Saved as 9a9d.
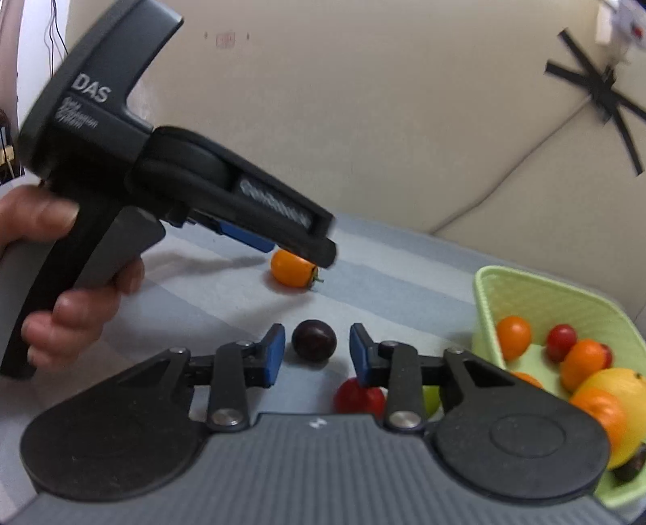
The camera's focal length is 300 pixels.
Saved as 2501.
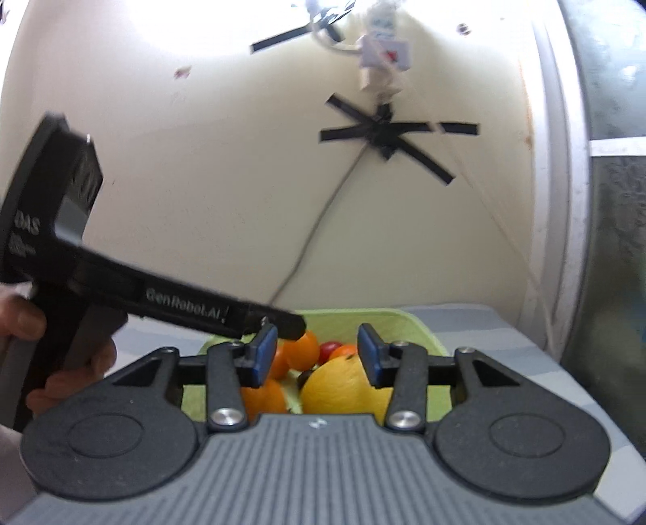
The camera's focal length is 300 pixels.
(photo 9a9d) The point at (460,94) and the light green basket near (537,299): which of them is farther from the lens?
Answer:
The point at (460,94), it's more distant.
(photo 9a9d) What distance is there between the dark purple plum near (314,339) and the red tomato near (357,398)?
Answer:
I'd say 3.7cm.
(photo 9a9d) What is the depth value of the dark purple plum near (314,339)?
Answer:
14.1cm or so.
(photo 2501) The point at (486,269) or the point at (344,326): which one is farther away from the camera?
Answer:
The point at (486,269) is further away.
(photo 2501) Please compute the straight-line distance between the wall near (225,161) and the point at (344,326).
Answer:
Roughly 29.4cm in a straight line.
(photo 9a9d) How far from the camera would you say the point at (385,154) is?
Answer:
About 32.6cm.
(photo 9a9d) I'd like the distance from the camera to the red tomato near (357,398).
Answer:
Somewhere near 11.5cm.
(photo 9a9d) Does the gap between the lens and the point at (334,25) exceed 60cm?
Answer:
no
